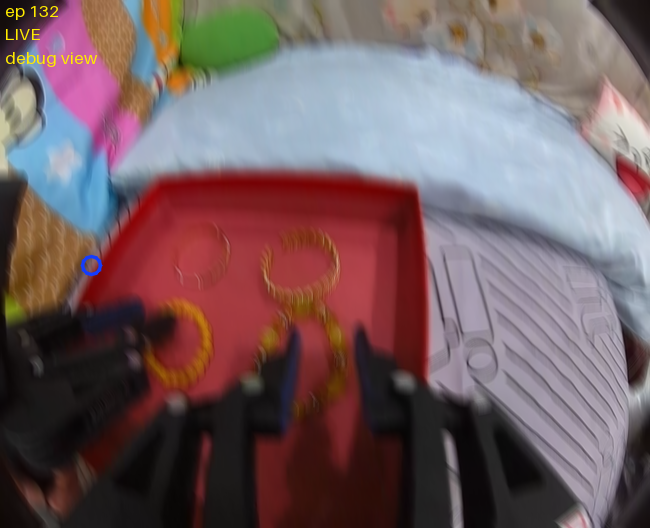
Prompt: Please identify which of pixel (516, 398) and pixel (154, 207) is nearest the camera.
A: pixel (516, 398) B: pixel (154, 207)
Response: A: pixel (516, 398)

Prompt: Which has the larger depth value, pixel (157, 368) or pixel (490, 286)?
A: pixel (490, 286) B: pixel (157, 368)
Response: A: pixel (490, 286)

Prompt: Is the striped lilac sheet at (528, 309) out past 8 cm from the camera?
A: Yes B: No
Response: A: Yes

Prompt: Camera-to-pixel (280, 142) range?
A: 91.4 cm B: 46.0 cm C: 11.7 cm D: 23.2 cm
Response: D: 23.2 cm

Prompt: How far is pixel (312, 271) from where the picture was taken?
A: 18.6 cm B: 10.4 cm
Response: A: 18.6 cm

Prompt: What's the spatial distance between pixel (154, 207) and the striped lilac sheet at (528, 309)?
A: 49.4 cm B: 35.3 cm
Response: B: 35.3 cm

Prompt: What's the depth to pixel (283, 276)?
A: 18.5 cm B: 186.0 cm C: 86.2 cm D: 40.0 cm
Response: A: 18.5 cm

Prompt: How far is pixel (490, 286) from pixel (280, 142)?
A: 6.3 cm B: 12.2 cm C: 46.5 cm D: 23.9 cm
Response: D: 23.9 cm

